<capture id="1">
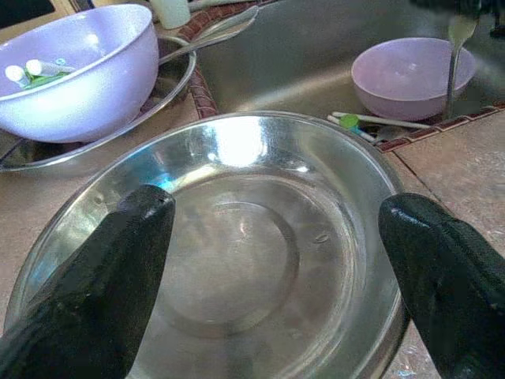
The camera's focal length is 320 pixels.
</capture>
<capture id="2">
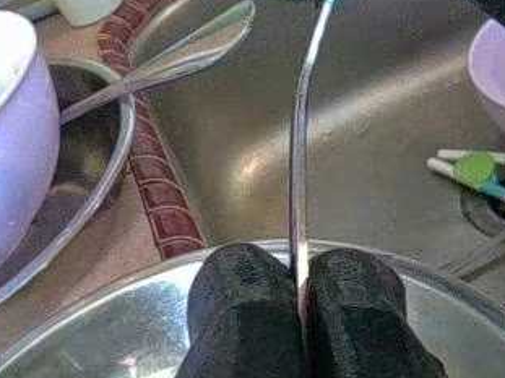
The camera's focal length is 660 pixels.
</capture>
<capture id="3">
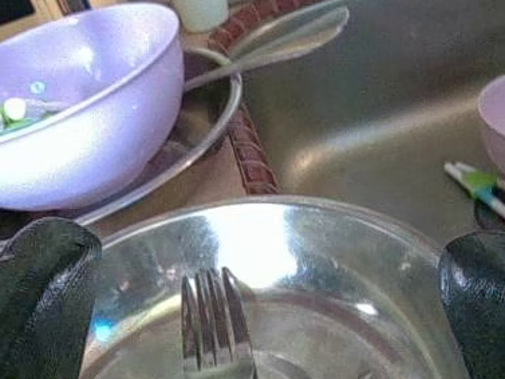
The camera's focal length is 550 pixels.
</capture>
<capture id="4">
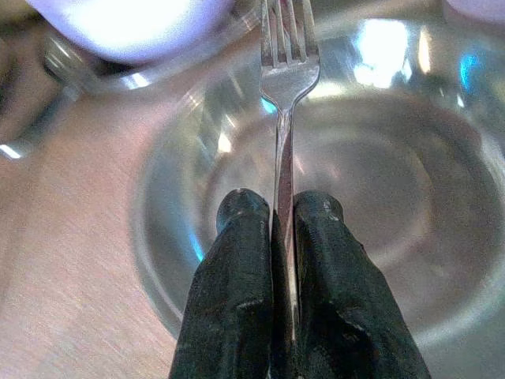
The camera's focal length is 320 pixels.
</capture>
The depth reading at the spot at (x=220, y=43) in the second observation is 21.5 cm.
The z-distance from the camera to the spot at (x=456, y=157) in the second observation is 41.6 cm.
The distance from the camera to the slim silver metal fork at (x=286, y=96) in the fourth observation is 12.3 cm.
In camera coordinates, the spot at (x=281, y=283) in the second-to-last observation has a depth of 18.7 cm.
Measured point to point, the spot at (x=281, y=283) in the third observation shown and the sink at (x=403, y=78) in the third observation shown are 32.1 cm apart.
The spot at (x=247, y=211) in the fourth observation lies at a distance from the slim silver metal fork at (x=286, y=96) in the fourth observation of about 5.8 cm.
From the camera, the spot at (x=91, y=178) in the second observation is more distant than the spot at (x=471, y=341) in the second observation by 10.9 cm.
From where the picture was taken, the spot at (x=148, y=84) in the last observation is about 20.5 cm away.
